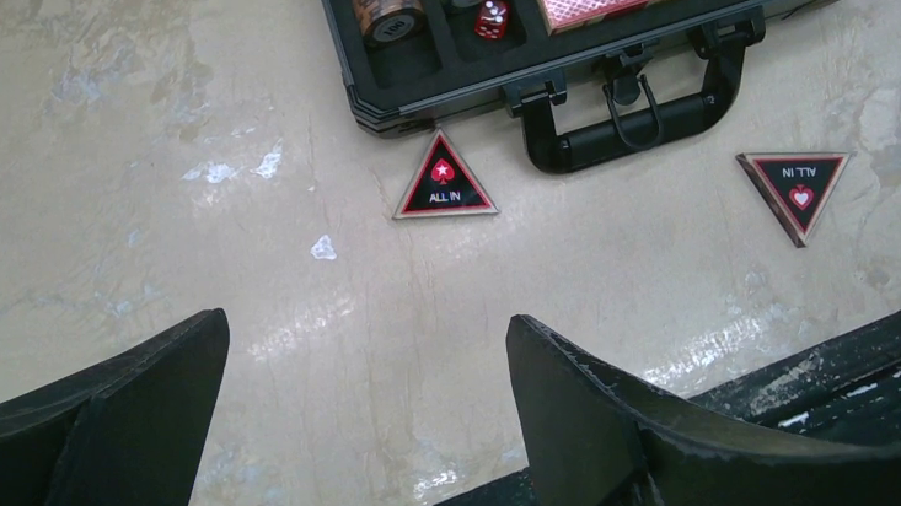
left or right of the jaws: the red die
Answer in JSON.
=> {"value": "right"}
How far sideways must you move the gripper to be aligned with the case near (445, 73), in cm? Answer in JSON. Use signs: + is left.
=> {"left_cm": -3.8}
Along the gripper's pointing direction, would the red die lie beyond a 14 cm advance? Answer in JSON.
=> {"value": true}
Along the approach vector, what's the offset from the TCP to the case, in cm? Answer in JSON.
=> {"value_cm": 19.7}
